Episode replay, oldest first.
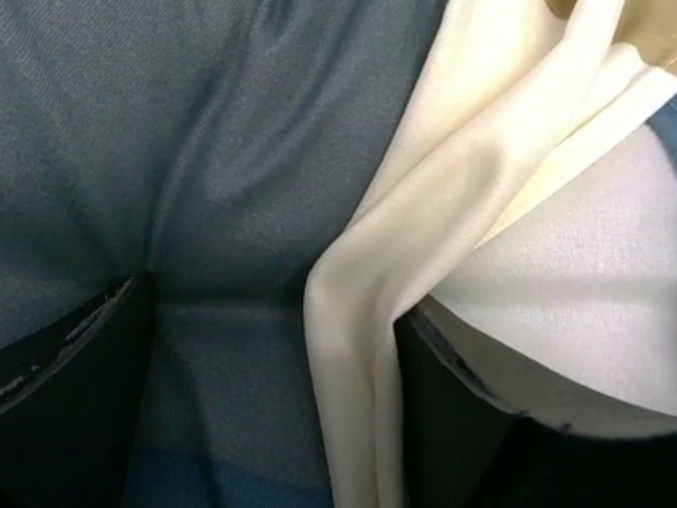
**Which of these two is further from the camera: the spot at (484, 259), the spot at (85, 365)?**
the spot at (484, 259)

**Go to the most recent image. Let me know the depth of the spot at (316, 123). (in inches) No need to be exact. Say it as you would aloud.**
five inches

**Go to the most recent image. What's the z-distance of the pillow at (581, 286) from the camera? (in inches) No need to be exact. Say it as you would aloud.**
five inches

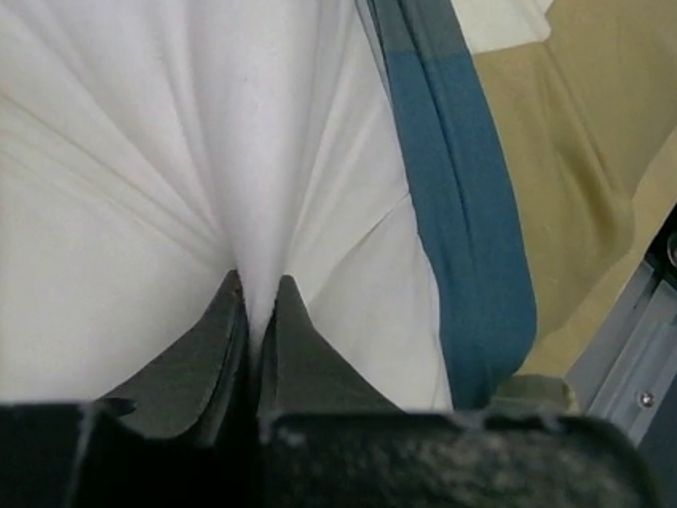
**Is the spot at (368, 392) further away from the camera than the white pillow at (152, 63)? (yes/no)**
no

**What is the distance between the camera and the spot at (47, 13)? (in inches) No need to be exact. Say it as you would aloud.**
seven inches

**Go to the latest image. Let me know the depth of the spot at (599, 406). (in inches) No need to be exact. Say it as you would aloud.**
sixteen inches

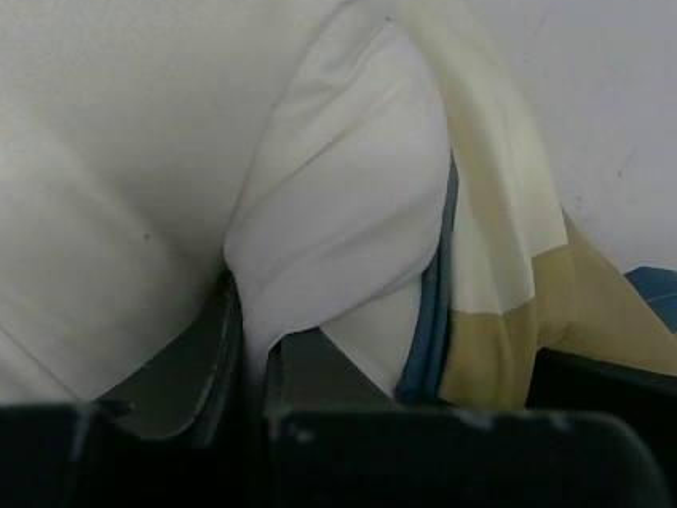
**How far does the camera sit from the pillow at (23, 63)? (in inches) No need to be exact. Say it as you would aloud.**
five inches

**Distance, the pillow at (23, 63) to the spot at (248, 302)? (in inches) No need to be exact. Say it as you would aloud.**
three inches

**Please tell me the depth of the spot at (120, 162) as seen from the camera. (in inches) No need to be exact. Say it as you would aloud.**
five inches

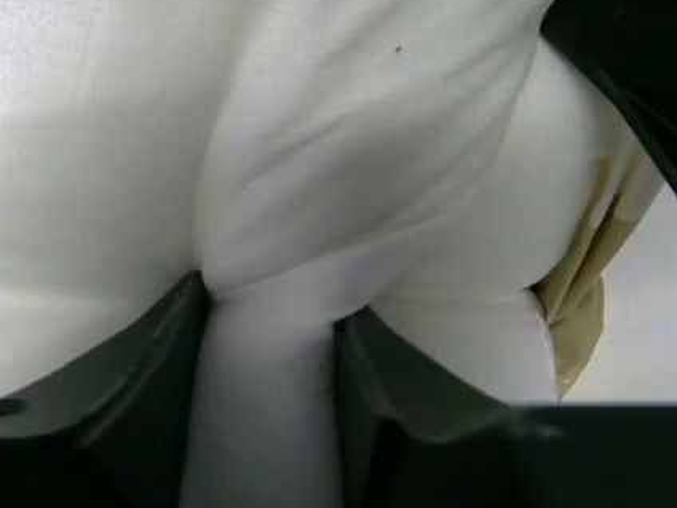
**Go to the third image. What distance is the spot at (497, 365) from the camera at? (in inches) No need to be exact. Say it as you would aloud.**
seven inches

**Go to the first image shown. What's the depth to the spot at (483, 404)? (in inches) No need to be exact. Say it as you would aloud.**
three inches

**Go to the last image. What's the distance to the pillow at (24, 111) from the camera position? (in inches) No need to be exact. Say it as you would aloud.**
four inches

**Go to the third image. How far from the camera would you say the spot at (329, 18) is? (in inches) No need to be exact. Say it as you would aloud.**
five inches

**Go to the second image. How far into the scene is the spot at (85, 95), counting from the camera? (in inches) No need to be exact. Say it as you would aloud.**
seven inches

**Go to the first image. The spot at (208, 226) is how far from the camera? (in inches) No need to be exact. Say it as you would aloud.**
five inches

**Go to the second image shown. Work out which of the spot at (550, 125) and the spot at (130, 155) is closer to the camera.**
the spot at (130, 155)

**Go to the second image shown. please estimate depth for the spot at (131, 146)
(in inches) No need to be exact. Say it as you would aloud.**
seven inches

